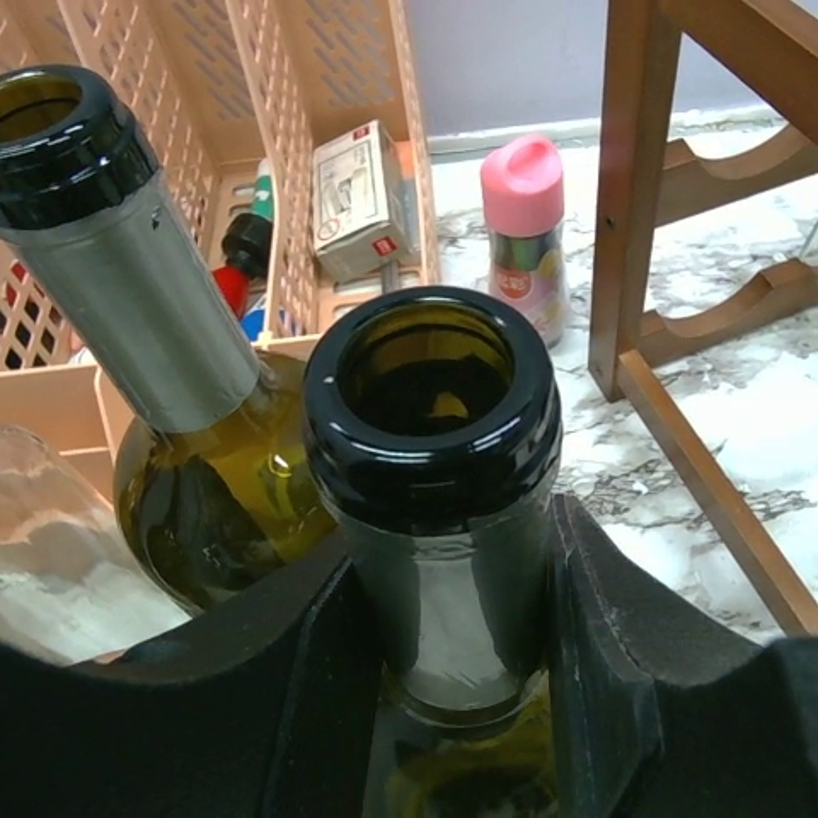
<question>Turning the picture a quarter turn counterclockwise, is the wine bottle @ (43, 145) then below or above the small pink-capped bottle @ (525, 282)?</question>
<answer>Below</answer>
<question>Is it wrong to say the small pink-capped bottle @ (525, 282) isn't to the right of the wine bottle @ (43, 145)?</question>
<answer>Yes</answer>
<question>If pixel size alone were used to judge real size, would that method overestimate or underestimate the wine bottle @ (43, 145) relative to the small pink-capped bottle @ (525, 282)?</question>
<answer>Overestimate</answer>
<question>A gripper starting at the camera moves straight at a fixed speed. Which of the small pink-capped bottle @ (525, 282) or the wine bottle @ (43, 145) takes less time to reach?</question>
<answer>The wine bottle</answer>
